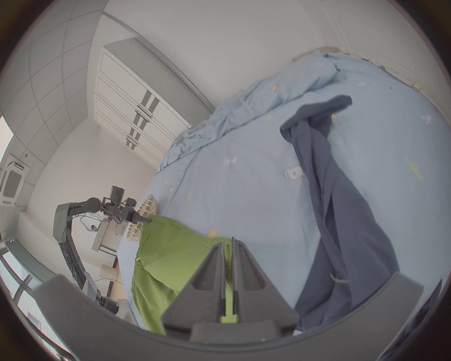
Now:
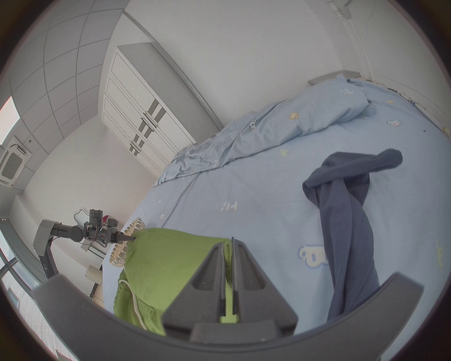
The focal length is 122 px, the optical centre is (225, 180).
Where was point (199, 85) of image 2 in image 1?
[188, 72]
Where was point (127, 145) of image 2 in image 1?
[123, 140]
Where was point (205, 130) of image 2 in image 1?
[199, 115]
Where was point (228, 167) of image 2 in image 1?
[224, 137]
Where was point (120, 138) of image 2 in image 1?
[115, 135]
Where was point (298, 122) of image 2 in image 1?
[278, 92]
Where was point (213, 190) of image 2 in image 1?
[214, 156]
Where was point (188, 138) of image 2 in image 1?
[184, 124]
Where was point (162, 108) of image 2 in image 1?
[155, 98]
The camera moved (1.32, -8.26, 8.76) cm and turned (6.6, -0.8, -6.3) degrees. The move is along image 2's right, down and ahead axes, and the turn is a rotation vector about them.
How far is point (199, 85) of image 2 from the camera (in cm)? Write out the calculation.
Same point in image 1: (188, 72)
Lens distortion: too large to triangulate
Estimated depth ≈ 122.9 cm
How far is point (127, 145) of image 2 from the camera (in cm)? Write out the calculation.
Same point in image 1: (123, 140)
Lens distortion: too large to triangulate
Estimated depth ≈ 179.8 cm
